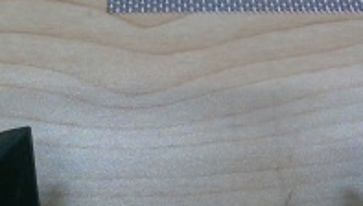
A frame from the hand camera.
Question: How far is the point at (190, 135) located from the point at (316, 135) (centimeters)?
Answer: ~3.4 cm

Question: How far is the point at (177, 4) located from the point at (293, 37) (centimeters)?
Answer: ~3.8 cm

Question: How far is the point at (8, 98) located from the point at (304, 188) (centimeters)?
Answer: ~8.6 cm

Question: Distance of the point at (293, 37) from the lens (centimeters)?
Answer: ~12.6 cm

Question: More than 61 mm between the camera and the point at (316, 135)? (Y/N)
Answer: Y

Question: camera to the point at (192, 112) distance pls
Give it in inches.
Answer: ~4.4 in

